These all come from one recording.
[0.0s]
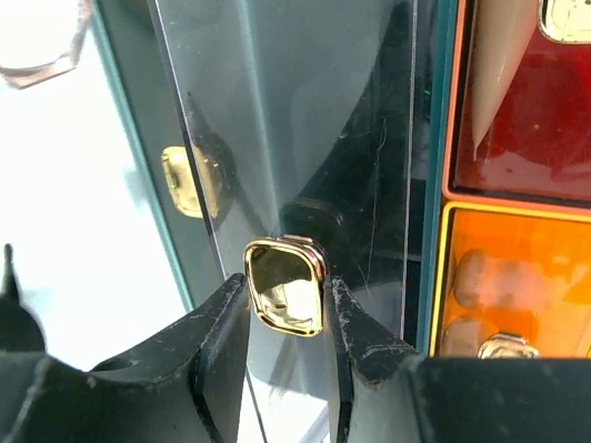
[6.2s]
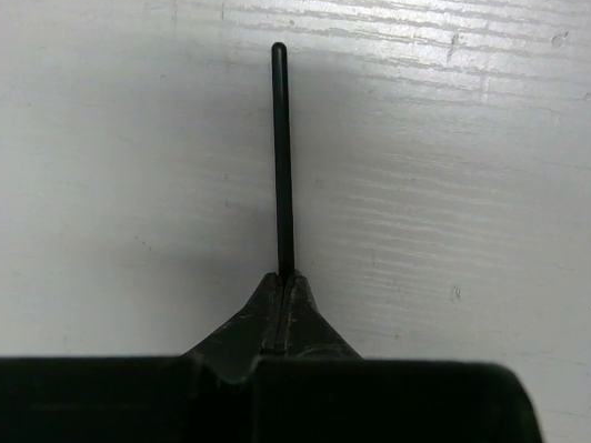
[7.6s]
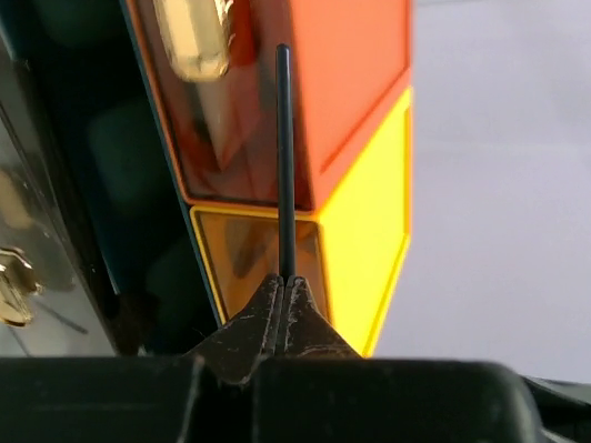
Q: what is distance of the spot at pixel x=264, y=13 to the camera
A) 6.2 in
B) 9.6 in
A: A
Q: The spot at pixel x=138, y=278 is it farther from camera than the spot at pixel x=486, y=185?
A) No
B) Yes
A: A
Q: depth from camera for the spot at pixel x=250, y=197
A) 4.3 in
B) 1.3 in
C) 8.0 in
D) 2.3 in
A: C
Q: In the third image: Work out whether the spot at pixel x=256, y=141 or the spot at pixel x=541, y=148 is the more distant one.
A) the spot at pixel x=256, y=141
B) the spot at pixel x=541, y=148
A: B
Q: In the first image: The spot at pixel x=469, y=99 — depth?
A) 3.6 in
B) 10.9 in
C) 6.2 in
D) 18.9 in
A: C
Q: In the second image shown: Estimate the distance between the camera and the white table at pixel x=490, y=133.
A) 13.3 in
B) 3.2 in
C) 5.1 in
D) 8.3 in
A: C
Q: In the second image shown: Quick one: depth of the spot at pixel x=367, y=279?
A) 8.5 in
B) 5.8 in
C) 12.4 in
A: B
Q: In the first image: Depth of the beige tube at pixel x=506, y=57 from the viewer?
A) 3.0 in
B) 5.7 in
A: B
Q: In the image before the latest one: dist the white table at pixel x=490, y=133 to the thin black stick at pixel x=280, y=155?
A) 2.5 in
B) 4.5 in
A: A
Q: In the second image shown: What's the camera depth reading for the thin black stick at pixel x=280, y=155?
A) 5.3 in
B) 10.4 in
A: A
